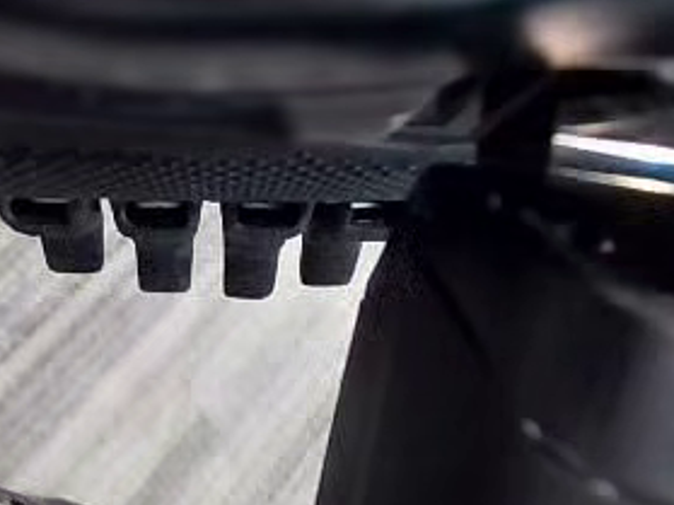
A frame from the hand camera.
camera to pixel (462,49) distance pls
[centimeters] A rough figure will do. 6 cm
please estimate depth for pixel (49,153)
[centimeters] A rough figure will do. 7 cm
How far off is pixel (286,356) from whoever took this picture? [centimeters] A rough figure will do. 62 cm
